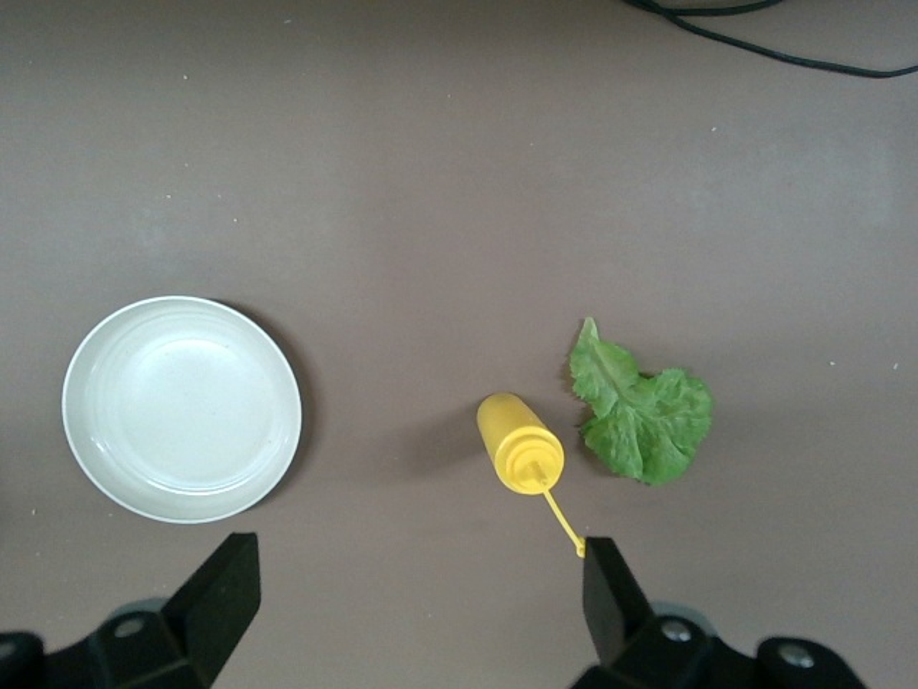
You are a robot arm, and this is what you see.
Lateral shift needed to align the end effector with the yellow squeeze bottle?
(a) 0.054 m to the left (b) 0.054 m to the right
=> b
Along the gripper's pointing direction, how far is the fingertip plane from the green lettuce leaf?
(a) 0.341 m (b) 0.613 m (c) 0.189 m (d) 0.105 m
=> a
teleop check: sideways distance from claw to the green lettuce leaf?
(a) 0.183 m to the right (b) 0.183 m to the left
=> a
